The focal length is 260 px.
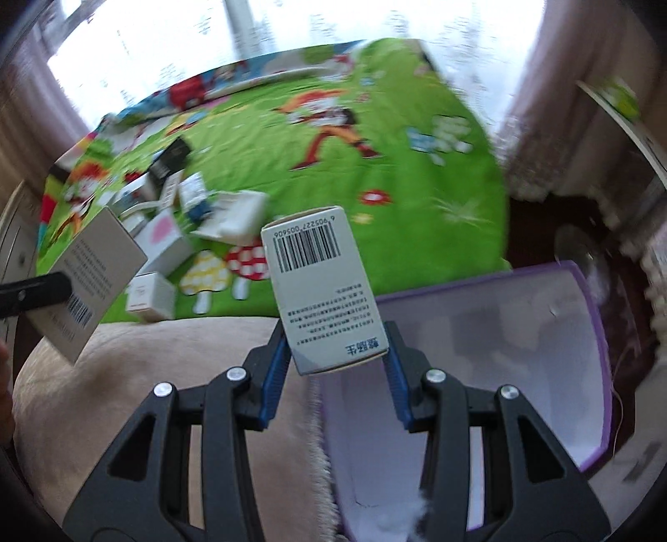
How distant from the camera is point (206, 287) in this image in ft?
0.80

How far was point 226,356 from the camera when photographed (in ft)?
0.53

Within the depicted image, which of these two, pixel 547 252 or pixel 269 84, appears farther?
pixel 547 252

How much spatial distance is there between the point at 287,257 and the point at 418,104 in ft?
1.05

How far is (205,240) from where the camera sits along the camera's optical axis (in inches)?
10.71

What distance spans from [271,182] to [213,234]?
0.320 ft

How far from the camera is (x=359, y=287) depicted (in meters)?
0.10

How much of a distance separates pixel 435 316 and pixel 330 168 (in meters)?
0.21

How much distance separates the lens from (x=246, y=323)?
20.8 cm

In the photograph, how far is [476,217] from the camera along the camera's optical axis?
0.810 feet

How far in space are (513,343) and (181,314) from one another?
1.129 ft

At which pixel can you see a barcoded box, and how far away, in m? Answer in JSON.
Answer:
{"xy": [317, 284], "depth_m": 0.103}

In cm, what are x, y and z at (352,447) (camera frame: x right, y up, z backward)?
(1.4, -16.3, -18.0)

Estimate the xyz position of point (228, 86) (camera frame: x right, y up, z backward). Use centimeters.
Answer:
(-26.8, 43.1, -48.7)

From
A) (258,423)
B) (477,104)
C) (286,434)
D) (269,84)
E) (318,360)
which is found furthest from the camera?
(477,104)

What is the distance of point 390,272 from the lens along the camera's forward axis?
0.23 meters

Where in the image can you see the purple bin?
(592,334)

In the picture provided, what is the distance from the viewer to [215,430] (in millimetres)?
50

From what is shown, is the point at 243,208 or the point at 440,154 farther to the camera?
the point at 440,154
